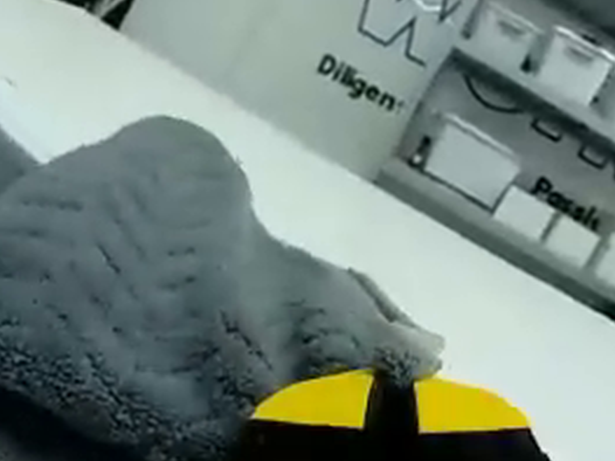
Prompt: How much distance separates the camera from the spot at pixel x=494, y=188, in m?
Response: 2.051 m

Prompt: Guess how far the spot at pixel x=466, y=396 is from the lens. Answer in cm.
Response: 10.2 cm

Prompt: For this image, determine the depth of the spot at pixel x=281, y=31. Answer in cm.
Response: 248.8 cm

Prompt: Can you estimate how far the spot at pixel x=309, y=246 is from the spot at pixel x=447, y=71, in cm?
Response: 220.4 cm

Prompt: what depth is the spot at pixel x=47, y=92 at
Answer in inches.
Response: 15.5 in

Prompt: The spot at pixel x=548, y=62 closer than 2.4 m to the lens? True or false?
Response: True

